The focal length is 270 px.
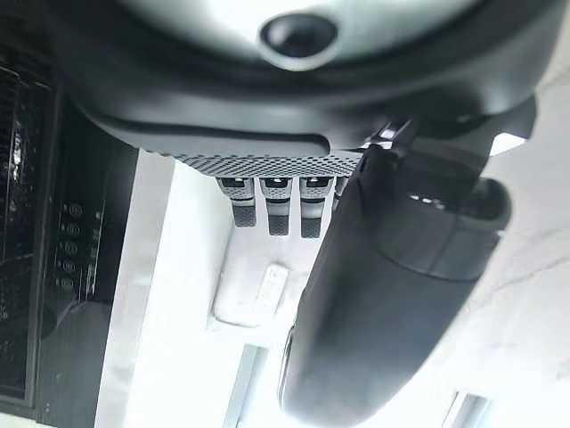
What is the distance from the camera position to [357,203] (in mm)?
64

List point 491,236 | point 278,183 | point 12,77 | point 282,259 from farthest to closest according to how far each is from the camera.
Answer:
point 282,259 → point 12,77 → point 278,183 → point 491,236

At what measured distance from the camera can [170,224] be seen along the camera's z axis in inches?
12.83

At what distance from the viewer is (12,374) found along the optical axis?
36.4 cm

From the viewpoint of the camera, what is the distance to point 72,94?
56 millimetres

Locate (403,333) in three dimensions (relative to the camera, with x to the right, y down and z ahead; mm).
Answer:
(26, 26, 65)

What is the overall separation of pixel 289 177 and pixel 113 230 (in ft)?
0.967

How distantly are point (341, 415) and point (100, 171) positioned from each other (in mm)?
367

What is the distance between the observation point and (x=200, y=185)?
41.0 centimetres

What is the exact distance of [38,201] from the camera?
32.5cm

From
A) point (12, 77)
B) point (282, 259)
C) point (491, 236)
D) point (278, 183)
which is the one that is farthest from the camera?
point (282, 259)

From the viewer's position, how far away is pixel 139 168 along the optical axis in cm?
29.8

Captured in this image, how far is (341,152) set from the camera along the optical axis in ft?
0.296

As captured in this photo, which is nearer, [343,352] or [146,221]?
[343,352]

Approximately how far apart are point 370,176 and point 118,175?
353mm

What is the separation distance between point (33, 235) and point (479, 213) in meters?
0.459

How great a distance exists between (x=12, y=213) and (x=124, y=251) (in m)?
0.157

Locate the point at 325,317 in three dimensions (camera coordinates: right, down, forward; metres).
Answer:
(0.007, 0.024, 0.070)

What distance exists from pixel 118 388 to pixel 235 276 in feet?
1.746

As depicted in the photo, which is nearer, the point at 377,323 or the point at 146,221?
the point at 377,323

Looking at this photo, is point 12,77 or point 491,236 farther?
point 12,77

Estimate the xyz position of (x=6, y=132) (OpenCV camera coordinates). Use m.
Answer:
(-0.341, -0.109, 0.308)

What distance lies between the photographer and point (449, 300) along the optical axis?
0.198 feet
